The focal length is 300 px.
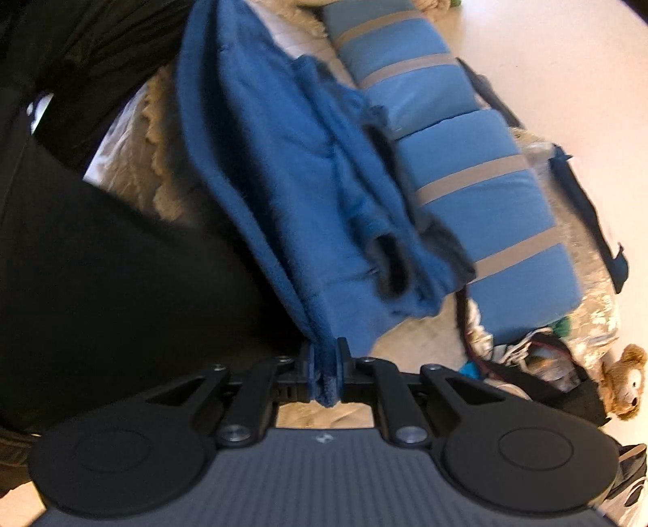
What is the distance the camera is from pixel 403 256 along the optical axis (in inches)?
13.33

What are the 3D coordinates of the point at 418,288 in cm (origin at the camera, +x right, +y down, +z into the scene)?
(14.9, 1.8, 45.2)

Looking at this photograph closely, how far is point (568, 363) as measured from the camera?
490mm

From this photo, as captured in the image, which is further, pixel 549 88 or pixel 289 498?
pixel 549 88

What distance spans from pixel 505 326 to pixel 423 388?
26.52 inches

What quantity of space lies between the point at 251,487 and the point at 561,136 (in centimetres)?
123.7

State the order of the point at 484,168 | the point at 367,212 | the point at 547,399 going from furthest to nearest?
the point at 484,168 > the point at 547,399 > the point at 367,212

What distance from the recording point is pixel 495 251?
0.630 m

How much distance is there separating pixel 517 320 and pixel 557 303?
0.392 ft

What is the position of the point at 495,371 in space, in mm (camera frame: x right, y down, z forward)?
(369, 202, 544)

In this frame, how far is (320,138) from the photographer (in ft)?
1.378

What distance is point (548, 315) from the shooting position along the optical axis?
0.578 meters

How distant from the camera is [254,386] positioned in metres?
0.078

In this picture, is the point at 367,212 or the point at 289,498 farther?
the point at 367,212

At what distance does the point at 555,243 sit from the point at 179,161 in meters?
0.803

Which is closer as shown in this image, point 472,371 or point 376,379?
point 376,379

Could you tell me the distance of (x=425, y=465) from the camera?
4.6cm

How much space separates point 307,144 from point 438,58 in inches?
25.96

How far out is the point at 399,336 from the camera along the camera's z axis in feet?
1.338

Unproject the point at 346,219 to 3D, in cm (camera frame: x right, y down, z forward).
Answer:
(2.8, -6.9, 36.4)

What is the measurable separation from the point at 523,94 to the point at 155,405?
4.288 ft

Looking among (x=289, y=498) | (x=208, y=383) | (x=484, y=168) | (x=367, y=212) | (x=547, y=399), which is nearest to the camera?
(x=289, y=498)

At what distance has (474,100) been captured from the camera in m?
0.701
